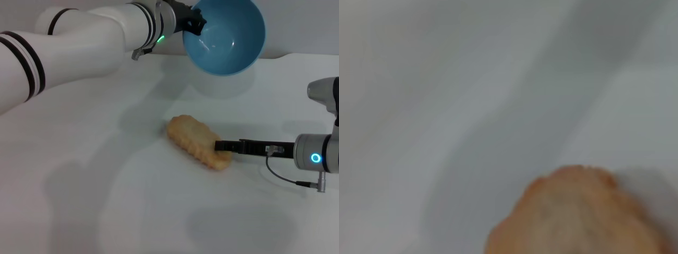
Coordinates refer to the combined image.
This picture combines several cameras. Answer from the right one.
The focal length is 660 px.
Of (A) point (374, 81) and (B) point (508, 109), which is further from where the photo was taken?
(A) point (374, 81)

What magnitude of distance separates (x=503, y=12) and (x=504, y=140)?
95 mm

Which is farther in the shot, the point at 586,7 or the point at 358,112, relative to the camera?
the point at 358,112

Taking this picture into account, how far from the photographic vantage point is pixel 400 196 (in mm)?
447

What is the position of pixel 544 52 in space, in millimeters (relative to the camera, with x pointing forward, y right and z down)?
(398, 22, -46)

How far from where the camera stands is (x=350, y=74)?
56.1 cm

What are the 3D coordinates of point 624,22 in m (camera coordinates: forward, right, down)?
(0.360, 0.064, -0.058)

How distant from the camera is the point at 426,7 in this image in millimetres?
510

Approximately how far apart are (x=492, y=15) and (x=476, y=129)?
8.3 cm

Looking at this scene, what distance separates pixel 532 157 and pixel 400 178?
11.8cm

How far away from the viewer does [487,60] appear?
0.435 metres

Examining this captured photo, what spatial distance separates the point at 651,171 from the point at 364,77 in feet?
0.978

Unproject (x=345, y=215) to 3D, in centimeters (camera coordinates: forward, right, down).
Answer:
(48.3, -11.3, 6.1)

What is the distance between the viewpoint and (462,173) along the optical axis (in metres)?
0.413

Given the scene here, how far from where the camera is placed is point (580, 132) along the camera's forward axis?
35.7 cm

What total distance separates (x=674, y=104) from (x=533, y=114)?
95 mm

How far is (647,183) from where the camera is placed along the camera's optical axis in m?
0.315

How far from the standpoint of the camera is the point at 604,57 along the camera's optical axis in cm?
36.2

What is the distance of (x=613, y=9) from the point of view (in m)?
0.368

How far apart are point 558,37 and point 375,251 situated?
18.1 centimetres
